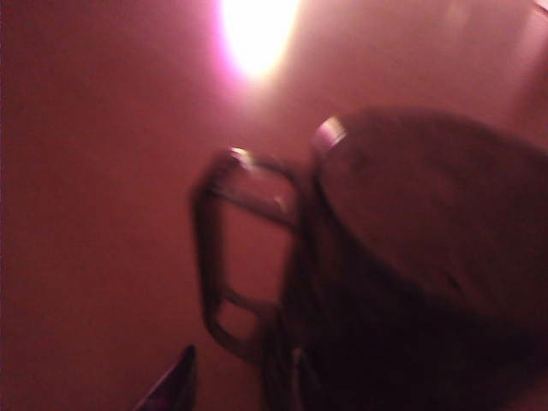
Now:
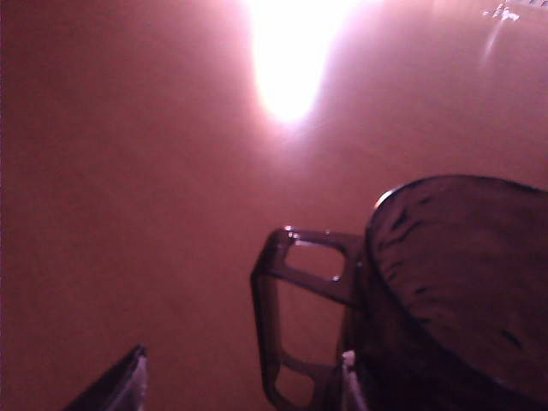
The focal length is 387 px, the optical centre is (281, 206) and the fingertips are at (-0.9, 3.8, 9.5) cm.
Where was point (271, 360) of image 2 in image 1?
[212, 293]
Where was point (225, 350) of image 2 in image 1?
[175, 288]
